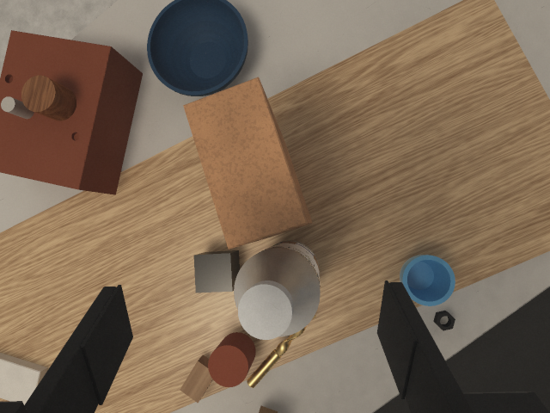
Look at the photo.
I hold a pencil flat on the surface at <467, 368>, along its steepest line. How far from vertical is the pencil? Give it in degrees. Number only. 0
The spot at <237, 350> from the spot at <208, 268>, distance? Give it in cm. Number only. 8.2
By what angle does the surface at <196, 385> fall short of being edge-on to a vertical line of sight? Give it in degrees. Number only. 90
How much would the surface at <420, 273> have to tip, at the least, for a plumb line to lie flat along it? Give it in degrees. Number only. 90
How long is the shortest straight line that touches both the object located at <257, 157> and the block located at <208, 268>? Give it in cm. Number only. 3.6
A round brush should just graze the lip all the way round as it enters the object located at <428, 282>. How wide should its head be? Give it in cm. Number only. 3.8
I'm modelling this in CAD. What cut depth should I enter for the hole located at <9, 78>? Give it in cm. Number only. 0.5
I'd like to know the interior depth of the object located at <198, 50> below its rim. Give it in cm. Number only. 3.6
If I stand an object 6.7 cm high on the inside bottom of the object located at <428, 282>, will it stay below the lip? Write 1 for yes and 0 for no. 0
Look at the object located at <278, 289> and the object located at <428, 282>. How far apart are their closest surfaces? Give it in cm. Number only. 7.5
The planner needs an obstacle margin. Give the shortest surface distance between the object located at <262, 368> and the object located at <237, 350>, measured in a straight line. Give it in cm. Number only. 0.7
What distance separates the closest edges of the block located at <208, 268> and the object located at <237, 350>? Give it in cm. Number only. 4.9
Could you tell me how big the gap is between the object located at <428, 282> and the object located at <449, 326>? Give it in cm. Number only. 2.0
